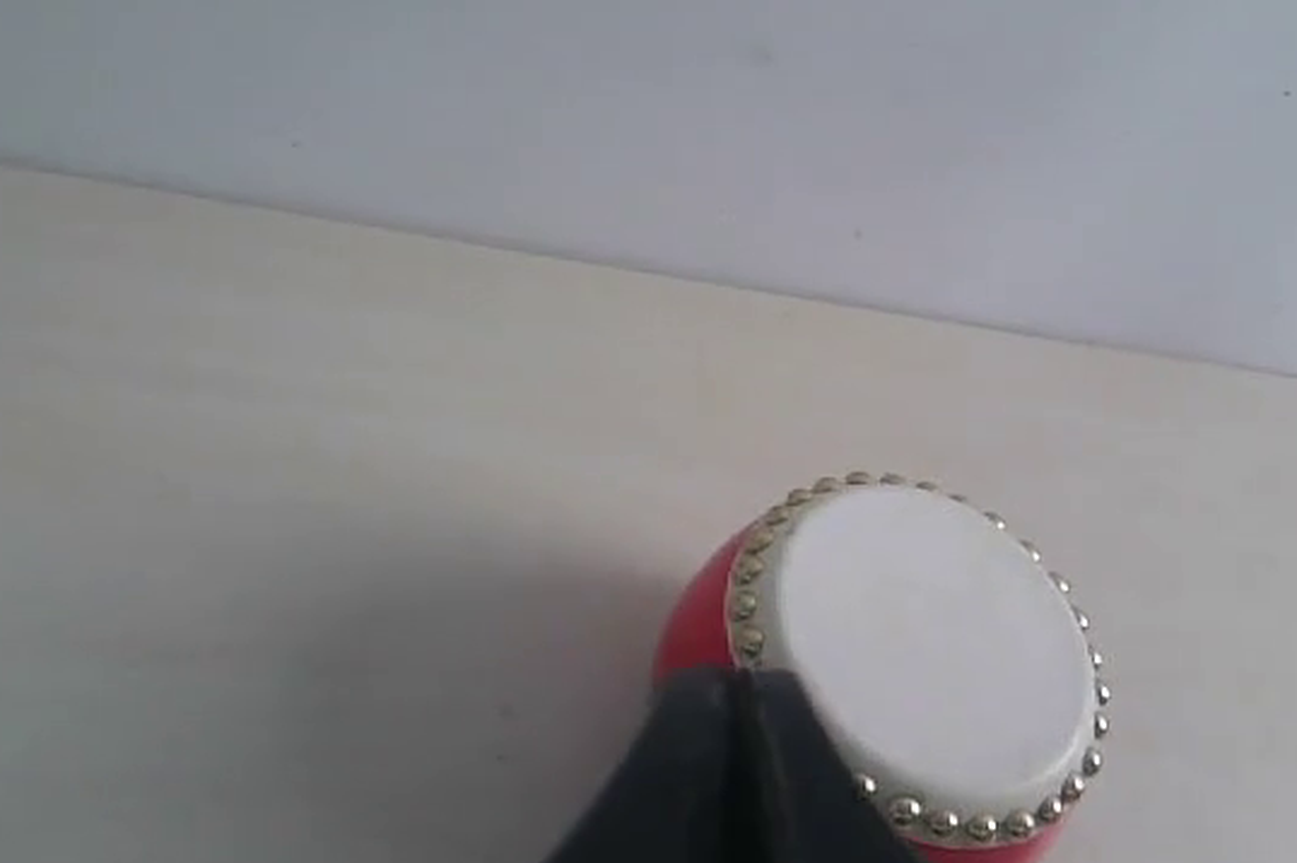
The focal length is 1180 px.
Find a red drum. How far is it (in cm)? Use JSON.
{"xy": [946, 664], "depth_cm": 35.2}
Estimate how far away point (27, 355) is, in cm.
44.5
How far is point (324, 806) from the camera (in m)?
0.377
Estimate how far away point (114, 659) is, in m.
0.385
